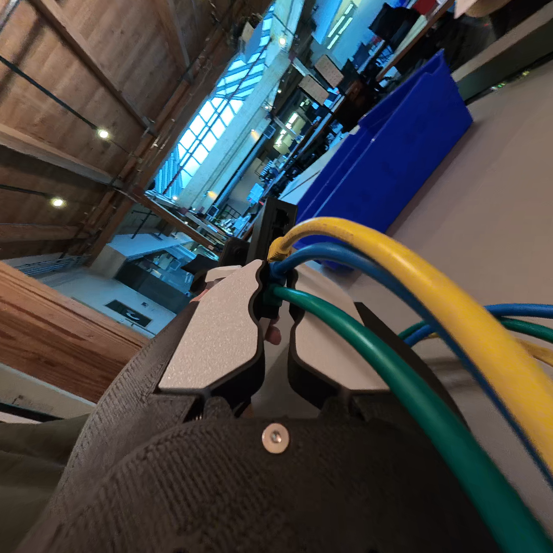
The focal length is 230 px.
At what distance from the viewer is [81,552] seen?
37mm

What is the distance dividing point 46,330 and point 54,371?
0.13m

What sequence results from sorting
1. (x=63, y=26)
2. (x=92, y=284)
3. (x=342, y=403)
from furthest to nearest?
(x=92, y=284)
(x=63, y=26)
(x=342, y=403)

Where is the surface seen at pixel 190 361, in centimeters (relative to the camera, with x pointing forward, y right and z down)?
(7.1, -2.6, 2.6)

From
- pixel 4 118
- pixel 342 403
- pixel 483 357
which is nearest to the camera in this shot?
pixel 483 357

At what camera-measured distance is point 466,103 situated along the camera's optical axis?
386mm

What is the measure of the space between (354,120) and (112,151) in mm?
4169

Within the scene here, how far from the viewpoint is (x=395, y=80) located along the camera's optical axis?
454.7 cm

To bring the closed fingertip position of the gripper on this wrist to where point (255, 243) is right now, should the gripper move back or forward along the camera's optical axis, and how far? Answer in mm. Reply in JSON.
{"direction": "forward", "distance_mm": 28}

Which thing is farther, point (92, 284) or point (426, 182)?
point (92, 284)

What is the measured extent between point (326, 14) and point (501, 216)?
7293 millimetres

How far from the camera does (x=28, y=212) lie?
346.6 centimetres

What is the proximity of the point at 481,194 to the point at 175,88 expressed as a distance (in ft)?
19.70

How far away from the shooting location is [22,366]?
671mm

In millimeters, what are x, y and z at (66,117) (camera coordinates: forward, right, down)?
(3062, -2769, -2096)

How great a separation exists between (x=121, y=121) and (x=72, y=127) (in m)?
0.91

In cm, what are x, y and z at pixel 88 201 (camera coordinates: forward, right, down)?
(442.6, -359.0, -143.1)

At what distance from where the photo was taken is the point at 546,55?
0.28m

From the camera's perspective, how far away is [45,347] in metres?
0.67

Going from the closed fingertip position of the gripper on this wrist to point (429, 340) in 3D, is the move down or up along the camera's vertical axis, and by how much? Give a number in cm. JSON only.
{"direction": "down", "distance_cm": 6.0}

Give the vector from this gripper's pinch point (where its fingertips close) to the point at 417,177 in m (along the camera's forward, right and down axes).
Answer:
(0.184, 0.200, -0.132)

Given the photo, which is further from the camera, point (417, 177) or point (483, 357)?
point (417, 177)

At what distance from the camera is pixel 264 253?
168mm

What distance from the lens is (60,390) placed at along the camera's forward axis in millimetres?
2560

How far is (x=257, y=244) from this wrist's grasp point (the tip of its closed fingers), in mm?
31

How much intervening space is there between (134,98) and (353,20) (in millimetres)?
4465

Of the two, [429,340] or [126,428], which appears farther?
[429,340]
